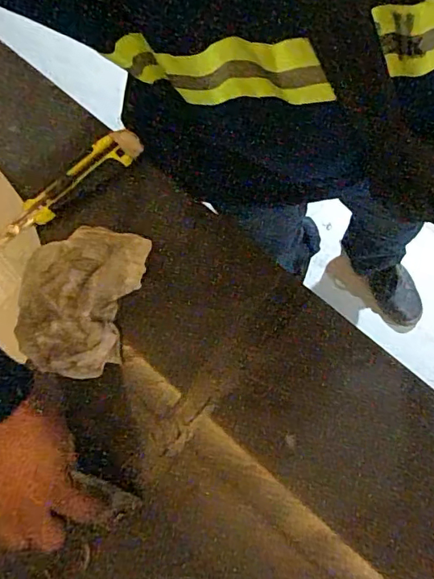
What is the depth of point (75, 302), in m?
0.485
